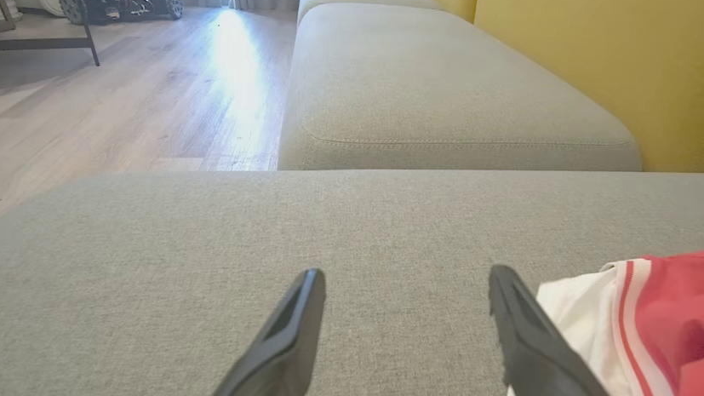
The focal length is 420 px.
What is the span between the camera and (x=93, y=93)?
1.728 m

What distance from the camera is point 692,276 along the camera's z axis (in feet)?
0.642

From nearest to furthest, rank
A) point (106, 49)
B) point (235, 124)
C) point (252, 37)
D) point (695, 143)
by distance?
point (695, 143) < point (235, 124) < point (106, 49) < point (252, 37)

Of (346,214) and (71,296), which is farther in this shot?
(346,214)

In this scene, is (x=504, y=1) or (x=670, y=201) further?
(x=504, y=1)

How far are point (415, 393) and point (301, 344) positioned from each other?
134 mm

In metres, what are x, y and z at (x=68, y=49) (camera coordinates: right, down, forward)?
(-1.376, -0.718, 2.252)

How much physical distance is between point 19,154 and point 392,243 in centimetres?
138.5

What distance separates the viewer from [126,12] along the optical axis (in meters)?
2.892

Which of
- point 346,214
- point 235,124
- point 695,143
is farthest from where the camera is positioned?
point 235,124

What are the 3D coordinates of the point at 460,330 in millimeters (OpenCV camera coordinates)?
(62, 75, 226)

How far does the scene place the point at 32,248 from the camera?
0.316m

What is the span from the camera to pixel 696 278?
0.636ft

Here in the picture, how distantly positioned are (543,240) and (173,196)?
304 mm

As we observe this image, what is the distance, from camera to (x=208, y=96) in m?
1.727

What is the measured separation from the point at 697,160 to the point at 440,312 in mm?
606

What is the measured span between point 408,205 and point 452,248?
0.070 m

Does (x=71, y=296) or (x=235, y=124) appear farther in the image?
(x=235, y=124)

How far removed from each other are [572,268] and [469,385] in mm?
126

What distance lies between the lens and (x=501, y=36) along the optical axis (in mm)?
1259

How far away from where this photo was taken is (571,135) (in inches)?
23.81

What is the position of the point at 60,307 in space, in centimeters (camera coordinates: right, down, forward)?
(-17.1, 6.5, 25.8)

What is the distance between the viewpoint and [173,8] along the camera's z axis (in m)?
3.008
